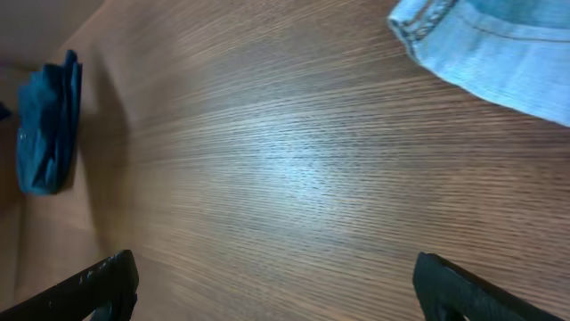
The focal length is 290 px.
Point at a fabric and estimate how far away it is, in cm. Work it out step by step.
Pixel: (50, 96)
Endpoints: (44, 193), (51, 64)
Size in the image = √((51 − 44)² + (193 − 64)²) = 129 px
Actual size ≈ 23.4 cm
Distance from the camera = focal length × actual size ÷ size in the image = 290 × 23.4 ÷ 129 = 52.6 cm
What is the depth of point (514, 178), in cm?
12.8
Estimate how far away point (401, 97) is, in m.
0.162
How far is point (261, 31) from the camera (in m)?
0.236
